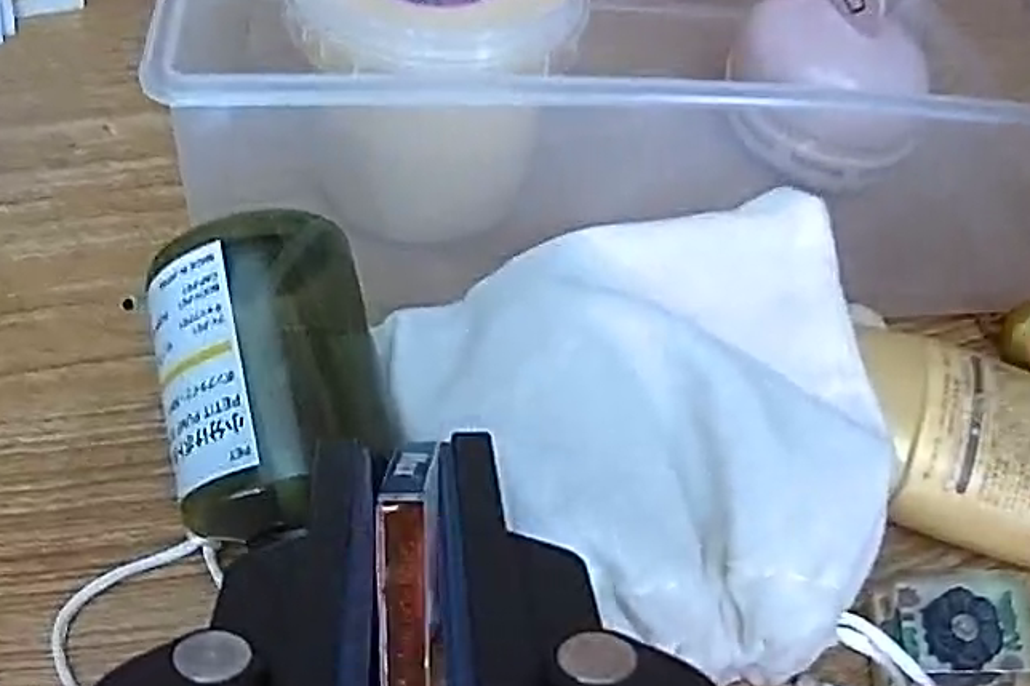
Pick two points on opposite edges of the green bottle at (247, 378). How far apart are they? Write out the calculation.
Actual size: about 3.8 cm
Opposite edges: (159, 395), (375, 355)
Apparent size = sqrt((375 - 159)^2 + (395 - 355)^2) = 220 px
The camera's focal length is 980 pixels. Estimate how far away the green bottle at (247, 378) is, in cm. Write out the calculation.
Distance = focal length * actual size / apparent size = 980 * 3.8 / 220 = 16.9 cm
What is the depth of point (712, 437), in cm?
15.3
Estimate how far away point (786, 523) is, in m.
0.14
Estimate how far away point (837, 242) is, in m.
0.21
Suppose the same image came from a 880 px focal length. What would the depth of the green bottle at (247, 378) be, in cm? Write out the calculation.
Distance = focal length * actual size / apparent size = 880 * 3.8 / 220 = 15.2 cm
